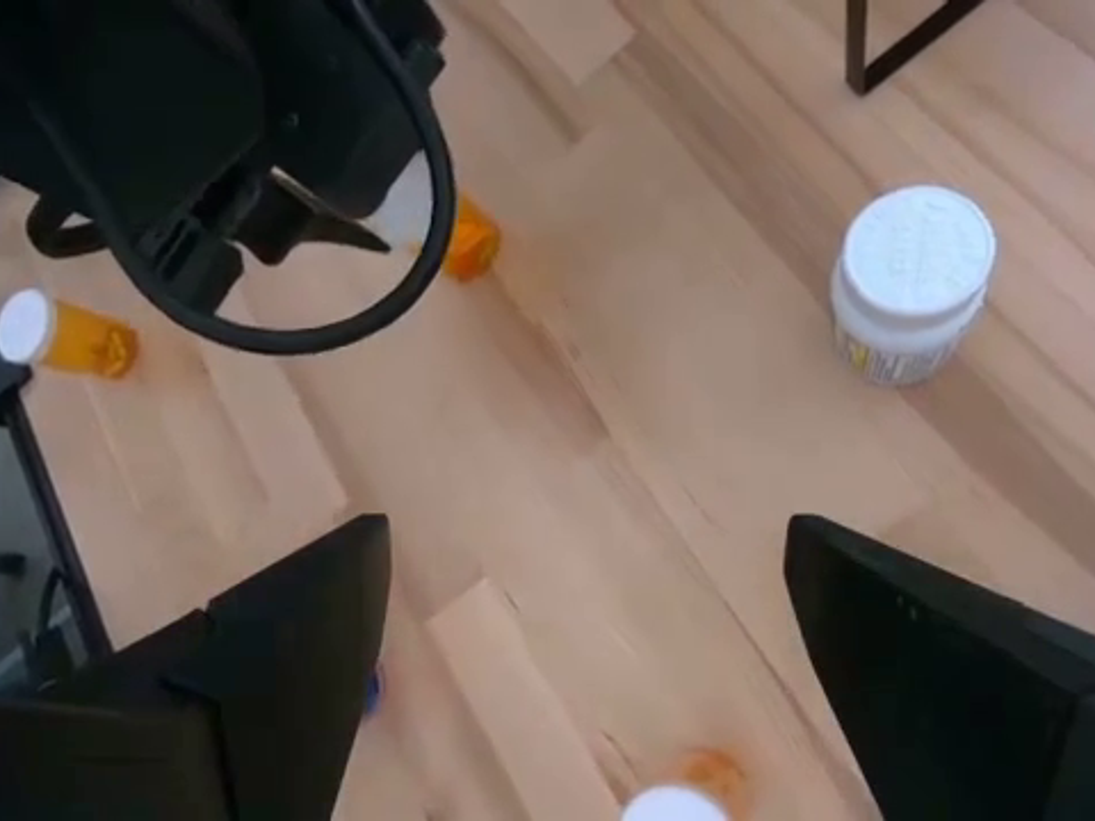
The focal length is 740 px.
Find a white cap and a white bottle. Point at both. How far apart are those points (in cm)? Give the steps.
White cap: at (26, 315), depth ~ 43.9 cm
White bottle: at (920, 252), depth ~ 23.2 cm
Difference in the image plane ~ 42.2 cm
Depth difference = 43.9 - 23.2 = 20.7 cm
Straight-line distance = sqrt(difference in the image plane**2 + depth difference**2) = sqrt(42.2**2 + 20.7**2) = 47.0 cm
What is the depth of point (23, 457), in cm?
52.1
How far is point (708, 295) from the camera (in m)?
0.352
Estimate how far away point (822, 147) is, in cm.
34.3
